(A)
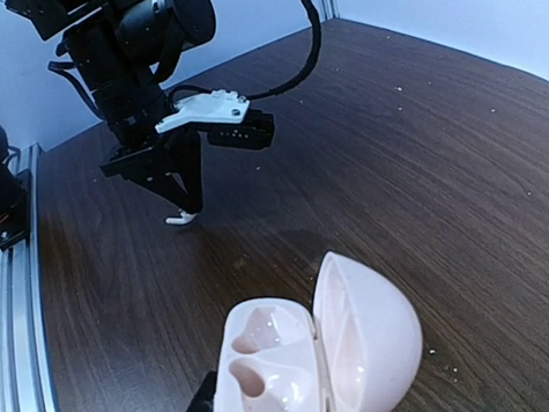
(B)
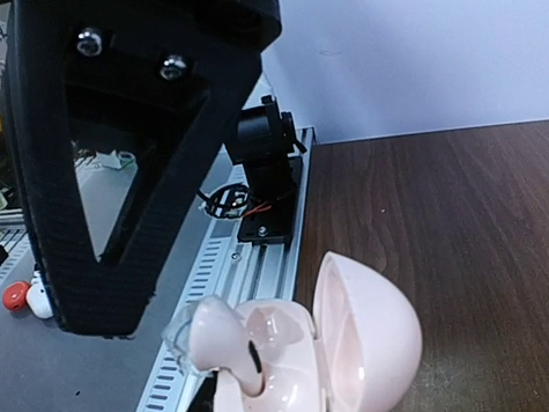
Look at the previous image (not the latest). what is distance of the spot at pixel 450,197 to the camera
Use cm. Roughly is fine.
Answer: 35 centimeters
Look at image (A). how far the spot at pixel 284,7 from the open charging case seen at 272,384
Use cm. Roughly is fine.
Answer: 86 centimeters
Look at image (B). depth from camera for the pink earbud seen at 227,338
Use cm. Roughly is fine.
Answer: 7 centimeters
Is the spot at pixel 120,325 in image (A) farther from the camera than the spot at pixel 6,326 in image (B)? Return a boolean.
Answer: False
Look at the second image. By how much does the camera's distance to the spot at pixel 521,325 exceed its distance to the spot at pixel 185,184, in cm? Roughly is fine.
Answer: 21 centimeters
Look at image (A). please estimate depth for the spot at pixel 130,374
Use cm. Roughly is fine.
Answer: 29 centimeters
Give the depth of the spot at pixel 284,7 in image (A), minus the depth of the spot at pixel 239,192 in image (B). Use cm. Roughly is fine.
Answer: 21 centimeters
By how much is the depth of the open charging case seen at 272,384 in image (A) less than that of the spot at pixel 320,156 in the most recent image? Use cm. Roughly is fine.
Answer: 56 centimeters
